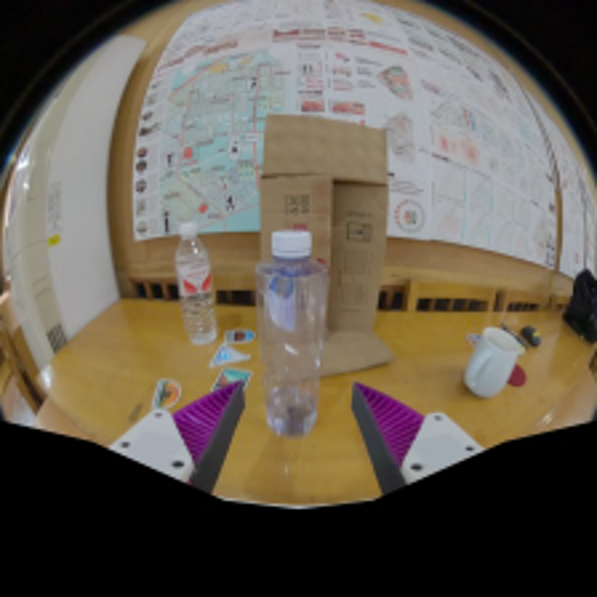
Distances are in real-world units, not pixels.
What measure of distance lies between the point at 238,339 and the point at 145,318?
28.5 cm

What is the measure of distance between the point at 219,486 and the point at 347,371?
0.266 meters

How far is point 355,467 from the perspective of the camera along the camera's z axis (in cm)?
20.5

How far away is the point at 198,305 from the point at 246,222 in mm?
257

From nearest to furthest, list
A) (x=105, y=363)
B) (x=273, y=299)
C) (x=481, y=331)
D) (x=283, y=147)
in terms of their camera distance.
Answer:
(x=273, y=299)
(x=283, y=147)
(x=105, y=363)
(x=481, y=331)

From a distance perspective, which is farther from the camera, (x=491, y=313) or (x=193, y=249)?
(x=491, y=313)

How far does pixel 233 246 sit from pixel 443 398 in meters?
0.579

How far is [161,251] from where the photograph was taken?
0.597 metres

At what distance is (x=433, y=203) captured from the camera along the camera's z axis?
49.9 centimetres

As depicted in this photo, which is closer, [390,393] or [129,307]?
[390,393]

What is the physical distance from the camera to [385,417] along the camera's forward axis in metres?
0.105

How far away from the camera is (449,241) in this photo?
53.5cm

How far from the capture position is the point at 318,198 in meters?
0.332

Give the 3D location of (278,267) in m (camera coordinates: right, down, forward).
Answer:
(-0.016, -0.024, 0.188)

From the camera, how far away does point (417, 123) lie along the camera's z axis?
1.359 ft

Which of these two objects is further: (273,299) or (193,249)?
(193,249)

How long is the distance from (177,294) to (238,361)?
42.6 centimetres

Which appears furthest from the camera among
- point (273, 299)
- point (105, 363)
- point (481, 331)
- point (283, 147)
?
point (481, 331)

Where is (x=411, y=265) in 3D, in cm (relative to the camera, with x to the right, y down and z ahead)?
(31.4, -9.0, 59.2)

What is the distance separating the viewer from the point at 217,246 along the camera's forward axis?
1.927 feet

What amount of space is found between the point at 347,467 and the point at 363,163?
43.5 cm

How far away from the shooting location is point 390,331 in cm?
48.7

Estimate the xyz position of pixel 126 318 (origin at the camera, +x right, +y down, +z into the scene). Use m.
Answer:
(-0.466, 0.057, 0.501)
